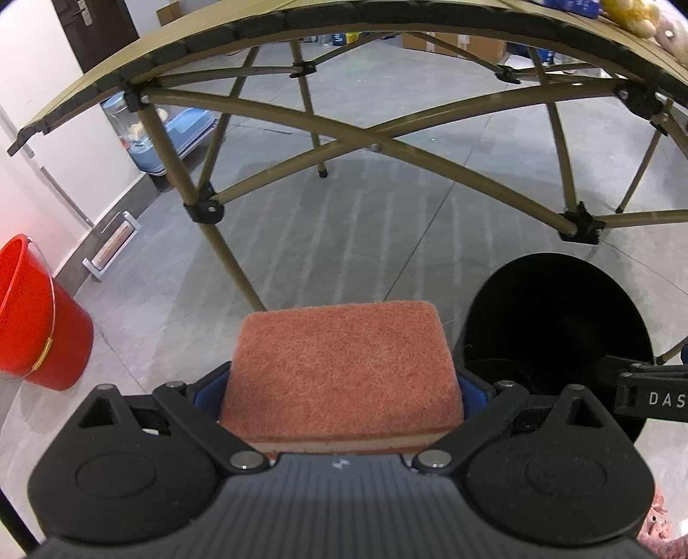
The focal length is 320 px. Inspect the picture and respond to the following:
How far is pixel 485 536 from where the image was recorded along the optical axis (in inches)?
1.42

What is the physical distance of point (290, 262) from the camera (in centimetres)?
65.7

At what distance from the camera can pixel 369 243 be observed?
65.5cm

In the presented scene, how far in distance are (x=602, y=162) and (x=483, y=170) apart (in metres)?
0.48

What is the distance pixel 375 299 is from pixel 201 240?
1.481ft

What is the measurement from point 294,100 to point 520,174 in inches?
33.75

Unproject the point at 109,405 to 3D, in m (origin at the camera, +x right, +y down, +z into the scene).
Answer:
(-0.069, 0.035, 0.072)

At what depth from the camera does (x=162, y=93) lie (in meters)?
0.19

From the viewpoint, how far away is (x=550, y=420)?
67mm

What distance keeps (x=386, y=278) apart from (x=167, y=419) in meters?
0.55

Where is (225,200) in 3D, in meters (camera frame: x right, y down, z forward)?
(-0.123, -0.090, 0.312)

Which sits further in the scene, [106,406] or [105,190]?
[105,190]

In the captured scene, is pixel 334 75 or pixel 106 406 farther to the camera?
pixel 334 75

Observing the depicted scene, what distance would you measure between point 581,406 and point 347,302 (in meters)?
0.52

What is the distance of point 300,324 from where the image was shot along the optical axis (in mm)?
143

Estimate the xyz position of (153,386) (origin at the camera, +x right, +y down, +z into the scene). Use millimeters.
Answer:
(-381, 201, 545)

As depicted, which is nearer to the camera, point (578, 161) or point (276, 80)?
point (578, 161)

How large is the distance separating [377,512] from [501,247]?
65.8 cm

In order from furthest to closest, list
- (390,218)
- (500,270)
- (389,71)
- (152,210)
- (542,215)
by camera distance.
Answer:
(389,71) → (152,210) → (390,218) → (500,270) → (542,215)

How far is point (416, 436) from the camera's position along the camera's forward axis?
0.330 feet

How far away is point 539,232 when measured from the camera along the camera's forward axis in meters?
0.61

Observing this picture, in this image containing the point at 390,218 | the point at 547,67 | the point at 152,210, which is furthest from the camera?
the point at 152,210

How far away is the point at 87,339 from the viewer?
60.2cm
